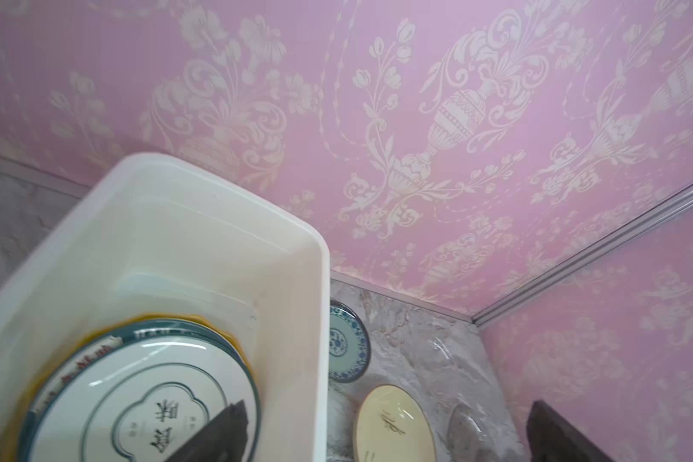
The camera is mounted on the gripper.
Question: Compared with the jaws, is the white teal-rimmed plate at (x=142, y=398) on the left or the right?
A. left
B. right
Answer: A

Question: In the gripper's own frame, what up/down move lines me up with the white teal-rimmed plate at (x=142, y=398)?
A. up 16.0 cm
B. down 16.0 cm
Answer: B

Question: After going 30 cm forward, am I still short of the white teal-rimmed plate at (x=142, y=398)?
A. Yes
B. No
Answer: B

